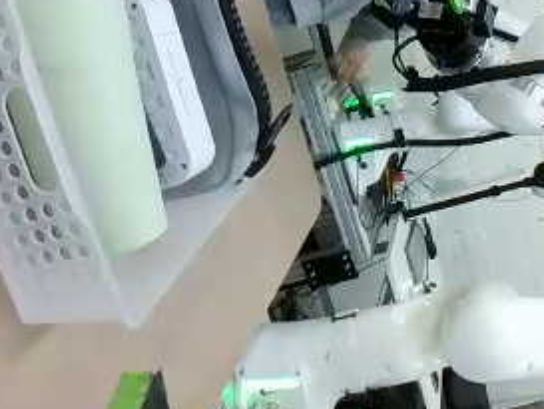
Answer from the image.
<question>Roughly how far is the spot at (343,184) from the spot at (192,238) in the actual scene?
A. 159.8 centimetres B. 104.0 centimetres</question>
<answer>A.</answer>
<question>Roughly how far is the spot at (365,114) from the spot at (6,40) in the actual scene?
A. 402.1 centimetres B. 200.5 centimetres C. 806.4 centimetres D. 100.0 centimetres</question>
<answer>B.</answer>
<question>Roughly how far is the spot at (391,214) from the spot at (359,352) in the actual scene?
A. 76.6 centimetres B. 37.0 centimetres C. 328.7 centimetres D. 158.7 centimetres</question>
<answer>D.</answer>
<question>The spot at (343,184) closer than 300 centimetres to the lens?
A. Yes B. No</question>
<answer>A.</answer>
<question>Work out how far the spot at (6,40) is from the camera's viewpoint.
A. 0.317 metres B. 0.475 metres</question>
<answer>A.</answer>
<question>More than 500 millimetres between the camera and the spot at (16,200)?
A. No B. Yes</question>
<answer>A.</answer>
